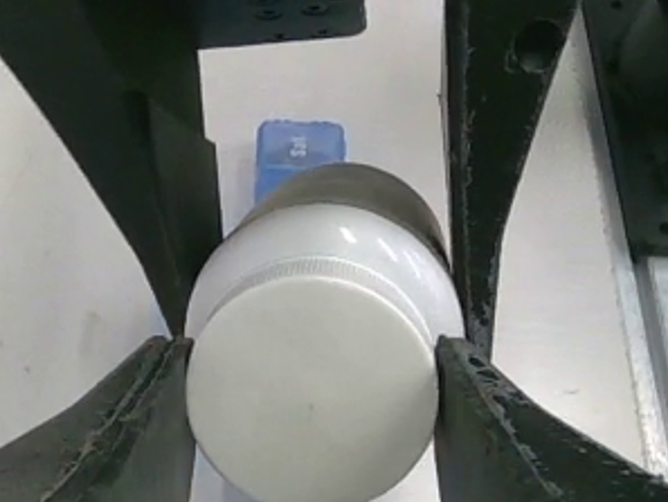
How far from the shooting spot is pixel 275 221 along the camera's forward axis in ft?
0.50

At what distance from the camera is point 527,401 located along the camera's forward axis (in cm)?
11.4

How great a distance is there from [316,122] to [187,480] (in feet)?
0.94

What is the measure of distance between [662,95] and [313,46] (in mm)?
174

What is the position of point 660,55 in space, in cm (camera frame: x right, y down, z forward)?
(15.3, -9.2, 41.6)

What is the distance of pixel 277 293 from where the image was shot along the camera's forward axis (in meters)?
0.13

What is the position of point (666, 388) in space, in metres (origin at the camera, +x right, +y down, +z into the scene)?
(0.146, 0.060, 0.388)

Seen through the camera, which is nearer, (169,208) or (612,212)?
(169,208)

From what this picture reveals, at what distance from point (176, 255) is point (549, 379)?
25.5 cm

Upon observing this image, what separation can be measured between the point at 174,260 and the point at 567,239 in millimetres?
287

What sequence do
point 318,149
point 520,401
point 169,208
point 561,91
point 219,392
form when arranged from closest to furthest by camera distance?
point 520,401, point 219,392, point 169,208, point 318,149, point 561,91

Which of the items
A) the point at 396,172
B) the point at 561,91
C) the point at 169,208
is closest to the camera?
the point at 169,208

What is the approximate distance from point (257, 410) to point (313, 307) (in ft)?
0.06

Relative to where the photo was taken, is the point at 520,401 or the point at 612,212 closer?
the point at 520,401

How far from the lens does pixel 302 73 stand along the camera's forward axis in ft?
1.47

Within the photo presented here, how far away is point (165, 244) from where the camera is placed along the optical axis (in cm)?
16.3

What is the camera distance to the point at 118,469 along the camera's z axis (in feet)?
0.30

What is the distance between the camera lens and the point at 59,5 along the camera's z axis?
130 millimetres

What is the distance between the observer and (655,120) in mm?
440

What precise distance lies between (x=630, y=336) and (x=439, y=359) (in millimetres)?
284

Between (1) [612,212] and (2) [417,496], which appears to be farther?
(1) [612,212]

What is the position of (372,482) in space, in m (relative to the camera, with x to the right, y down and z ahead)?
(0.006, 0.036, 0.138)

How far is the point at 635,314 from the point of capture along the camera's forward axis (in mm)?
404
